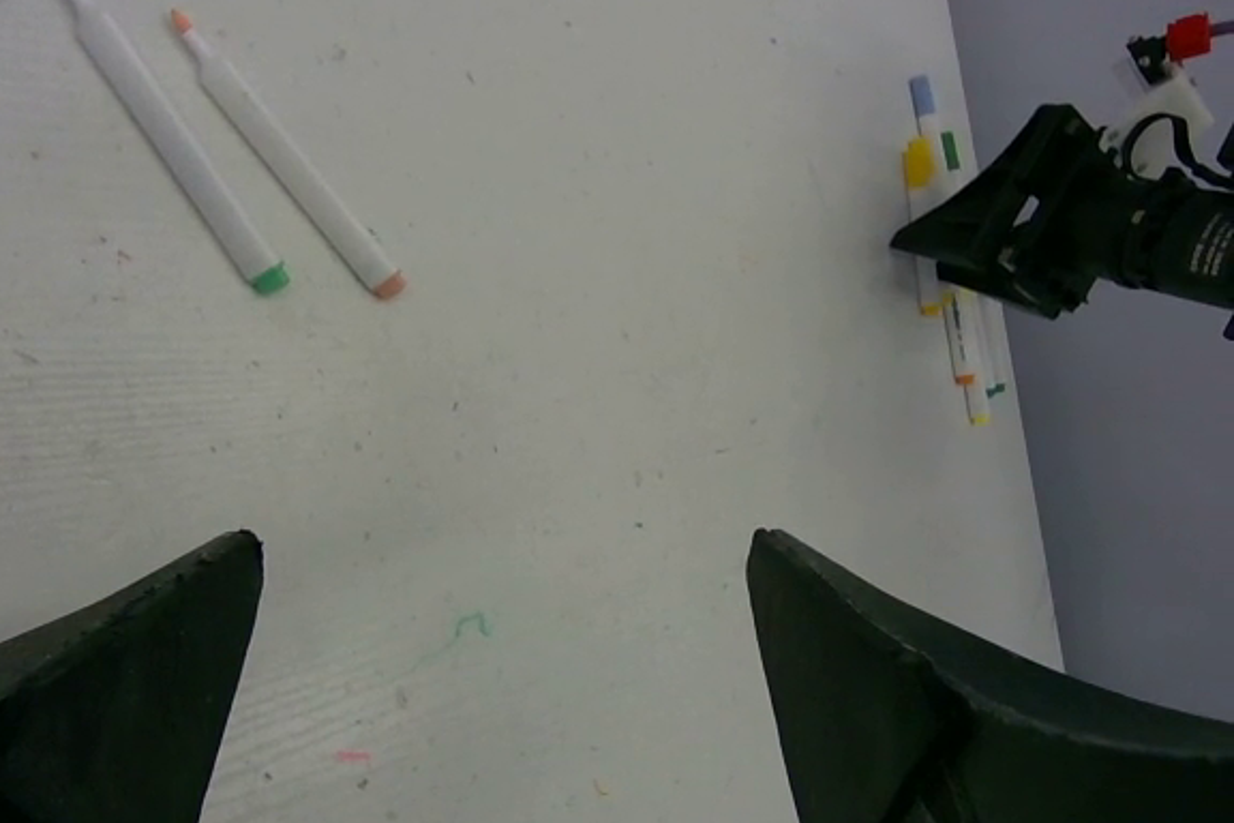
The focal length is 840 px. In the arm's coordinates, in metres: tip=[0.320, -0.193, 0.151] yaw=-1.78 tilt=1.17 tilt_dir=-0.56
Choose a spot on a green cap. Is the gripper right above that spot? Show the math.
Green cap: pixel (275, 277)
Where the gripper would land: (239, 557)
Gap right in the image ≈ 0.002 m
Gap up in the image ≈ 0.088 m
Image right, in the arm's axes = (cos(yaw), sin(yaw)) = (cos(-1.78), sin(-1.78)) = (-0.208, -0.978)
Image up, in the arm's axes = (-sin(yaw), cos(yaw)) = (0.978, -0.208)
Move = gap right · image right + gap up · image up = 0.002 · (-0.208, -0.978) + 0.088 · (0.978, -0.208) = (0.086, -0.020) m
Target = tip + move = (0.320, -0.193) + (0.086, -0.020) = (0.406, -0.213) m
Length of the move = √(0.086² + (-0.020)²) = 0.088 m
Lined up (within 0.02 m)? 0.088 ≥ 0.02, so no
